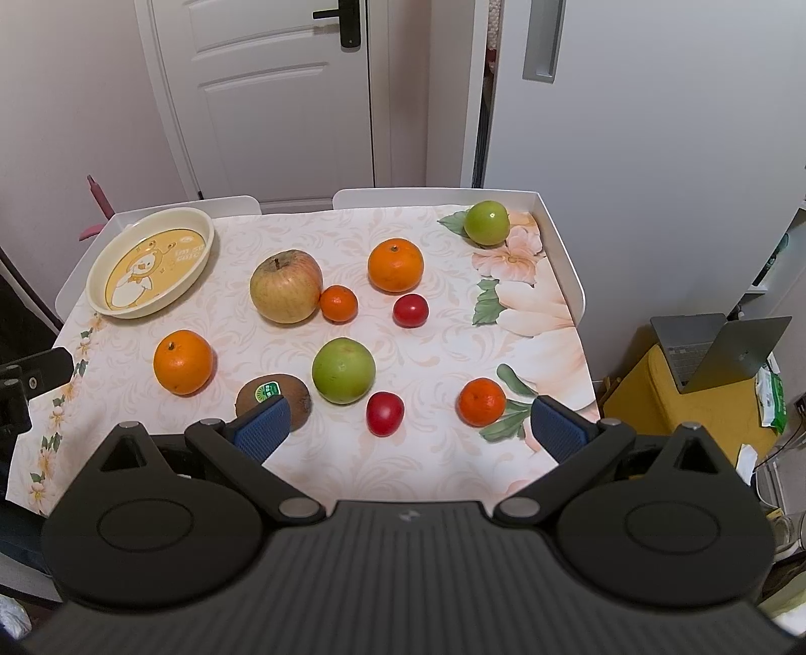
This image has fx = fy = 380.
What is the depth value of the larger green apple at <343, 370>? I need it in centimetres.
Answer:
Close to 28.3 cm.
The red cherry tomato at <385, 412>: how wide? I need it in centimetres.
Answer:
Approximately 2.9 cm.
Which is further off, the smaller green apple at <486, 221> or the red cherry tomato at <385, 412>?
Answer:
Probably the smaller green apple.
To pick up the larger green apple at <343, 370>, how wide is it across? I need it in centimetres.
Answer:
Roughly 5.1 cm.
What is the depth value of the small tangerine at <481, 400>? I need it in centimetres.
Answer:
Around 28.0 cm.
